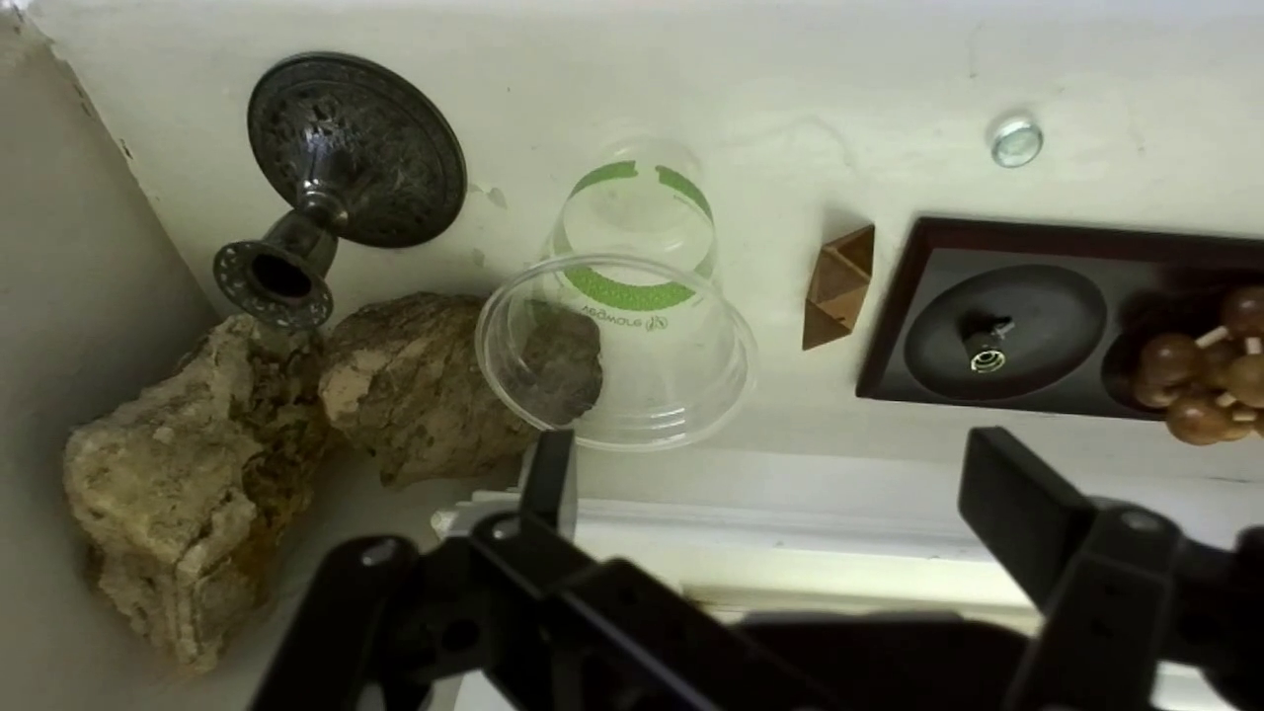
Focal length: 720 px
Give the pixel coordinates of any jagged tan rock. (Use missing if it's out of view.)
188,484
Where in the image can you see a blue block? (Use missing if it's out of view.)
missing
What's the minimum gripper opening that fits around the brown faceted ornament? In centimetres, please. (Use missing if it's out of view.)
2.4cm
